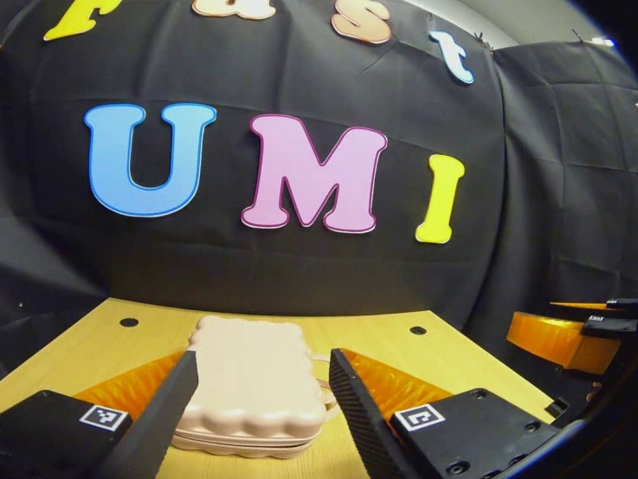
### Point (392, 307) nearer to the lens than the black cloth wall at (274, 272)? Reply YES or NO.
NO.

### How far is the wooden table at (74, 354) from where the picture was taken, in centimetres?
Somewhere near 38.2 cm.

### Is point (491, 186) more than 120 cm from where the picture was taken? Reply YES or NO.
NO.

